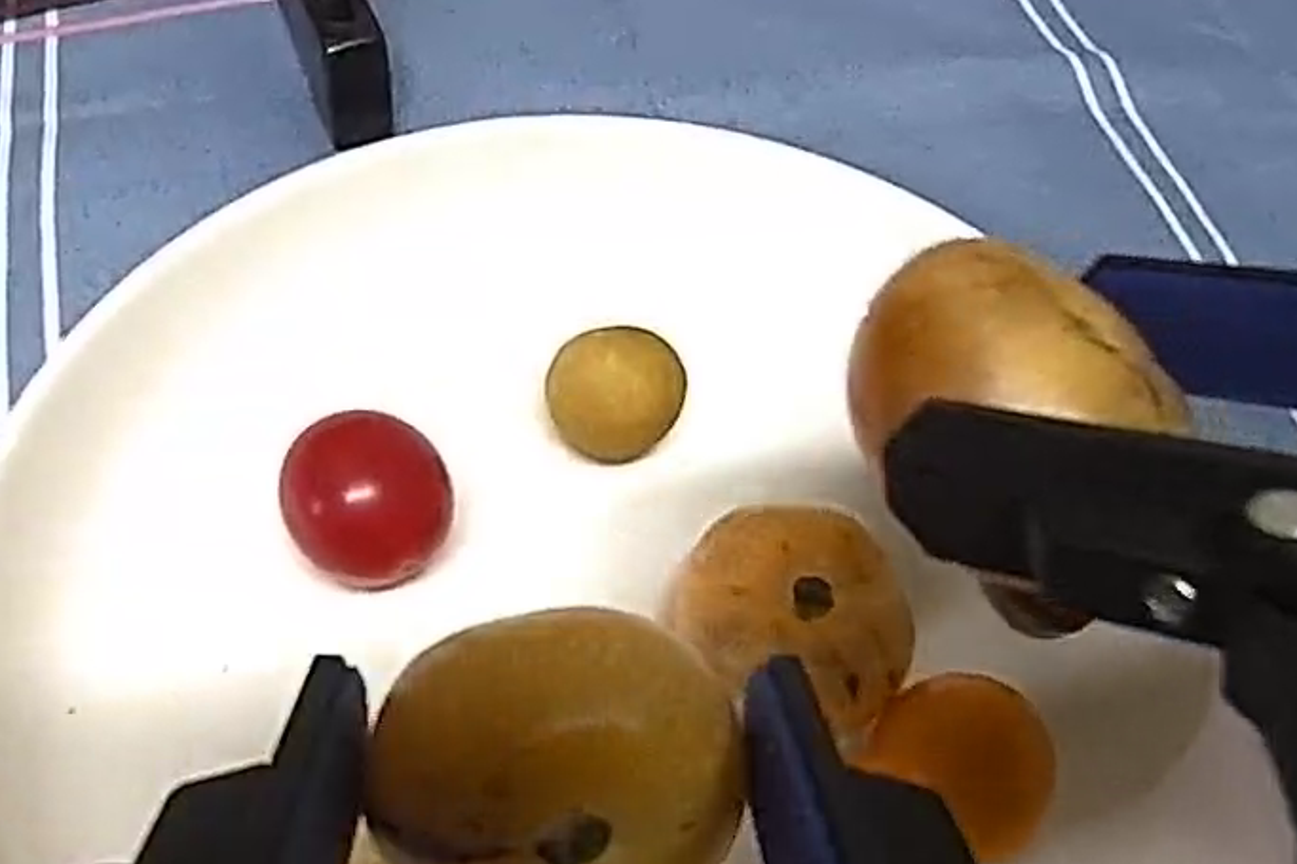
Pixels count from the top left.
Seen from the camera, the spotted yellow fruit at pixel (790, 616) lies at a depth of 19 centimeters.
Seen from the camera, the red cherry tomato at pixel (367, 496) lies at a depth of 20 centimeters.
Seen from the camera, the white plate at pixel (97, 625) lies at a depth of 20 centimeters.
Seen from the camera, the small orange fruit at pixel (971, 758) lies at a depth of 18 centimeters.
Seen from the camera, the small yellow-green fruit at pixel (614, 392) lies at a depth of 23 centimeters.
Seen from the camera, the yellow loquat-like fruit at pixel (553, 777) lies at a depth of 11 centimeters.
